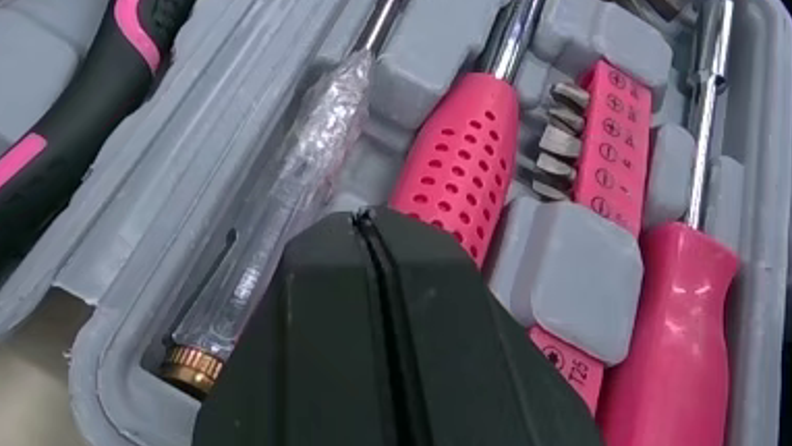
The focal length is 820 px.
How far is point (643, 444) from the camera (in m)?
0.144
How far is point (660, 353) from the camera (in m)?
0.154
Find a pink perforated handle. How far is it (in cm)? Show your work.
Location: (455, 179)
Edge pixels: (415, 143), (509, 180)
Span in pixels = √((509 − 415)² + (180 − 143)²) = 101 px
Real span ≈ 2.1 cm
Depth = focal length × real span / span in pixels = 820 × 2.1 / 101 = 17.0 cm
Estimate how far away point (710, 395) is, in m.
0.152
